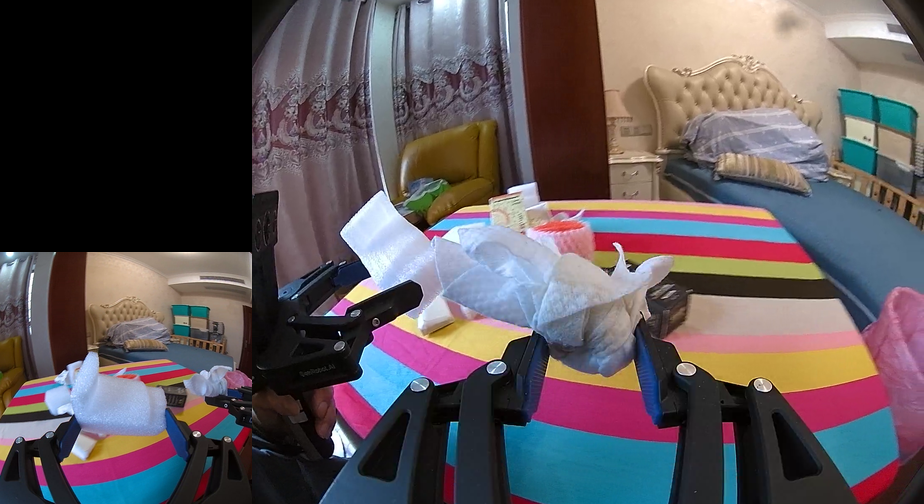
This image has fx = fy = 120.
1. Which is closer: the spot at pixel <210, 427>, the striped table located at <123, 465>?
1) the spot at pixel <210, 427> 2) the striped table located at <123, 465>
2
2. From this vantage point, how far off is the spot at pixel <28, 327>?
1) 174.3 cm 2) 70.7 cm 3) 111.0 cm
3
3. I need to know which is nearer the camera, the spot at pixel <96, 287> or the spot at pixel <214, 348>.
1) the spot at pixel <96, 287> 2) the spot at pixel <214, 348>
1
